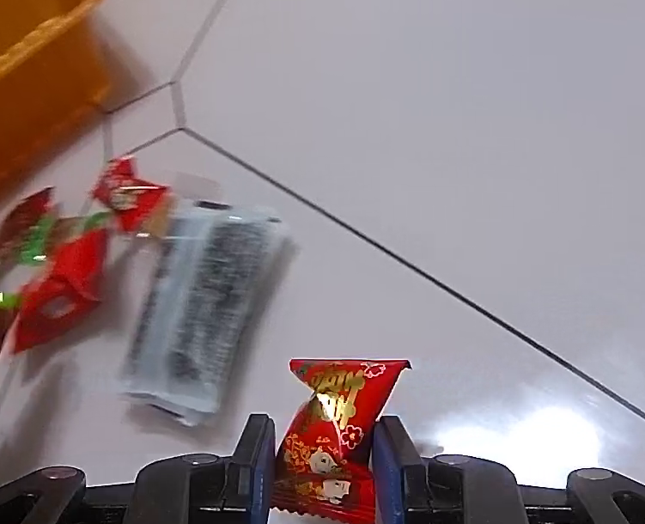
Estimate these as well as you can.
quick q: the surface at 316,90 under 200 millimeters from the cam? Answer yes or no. No
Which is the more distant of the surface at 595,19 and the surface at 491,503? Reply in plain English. The surface at 595,19 is further.
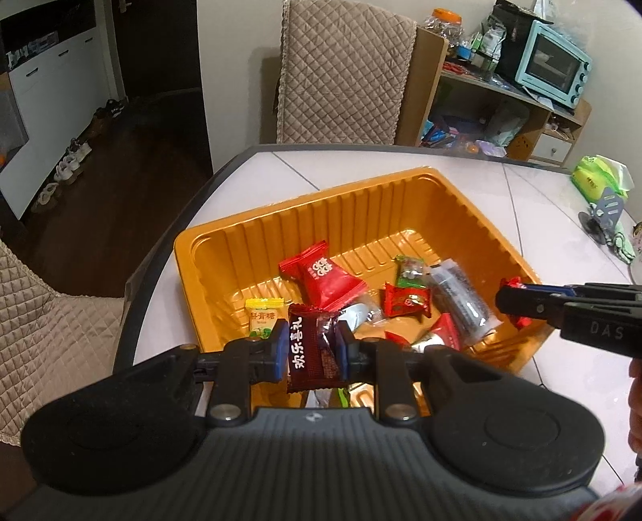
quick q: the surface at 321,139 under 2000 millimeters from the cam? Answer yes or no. Yes
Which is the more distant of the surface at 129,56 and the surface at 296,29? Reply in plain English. The surface at 129,56 is further.
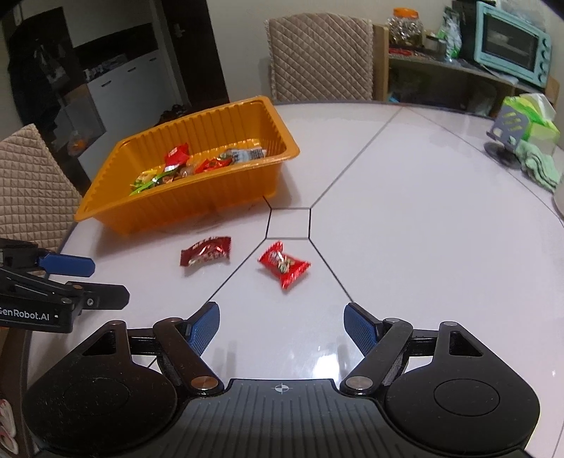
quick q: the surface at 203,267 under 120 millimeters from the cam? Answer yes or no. No
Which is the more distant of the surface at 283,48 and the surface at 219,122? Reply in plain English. The surface at 283,48 is further.
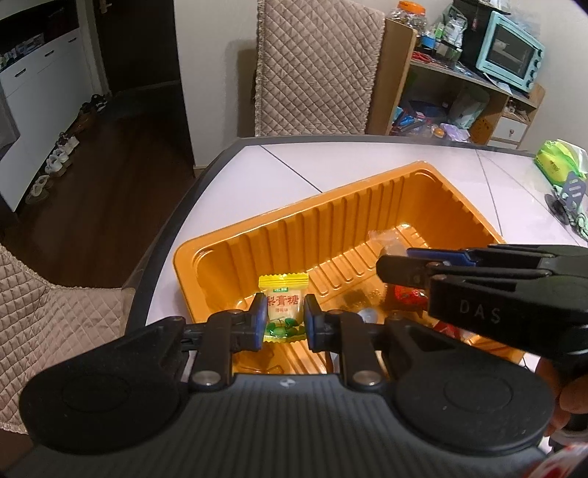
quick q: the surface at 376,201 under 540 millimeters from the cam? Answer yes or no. Yes
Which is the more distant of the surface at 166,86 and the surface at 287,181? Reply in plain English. The surface at 166,86 is further.
